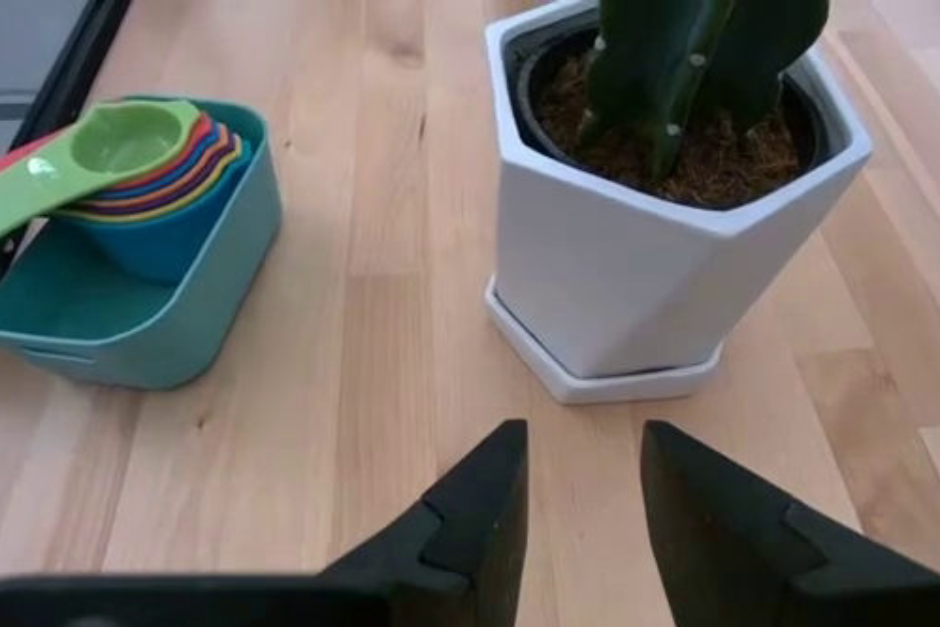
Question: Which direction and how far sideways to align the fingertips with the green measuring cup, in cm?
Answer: 21.2 centimeters to the left

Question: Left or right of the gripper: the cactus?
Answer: right

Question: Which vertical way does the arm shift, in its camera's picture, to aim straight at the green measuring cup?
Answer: up

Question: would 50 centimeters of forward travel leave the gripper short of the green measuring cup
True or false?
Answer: false

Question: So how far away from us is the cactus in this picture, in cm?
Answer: 17.5 centimeters

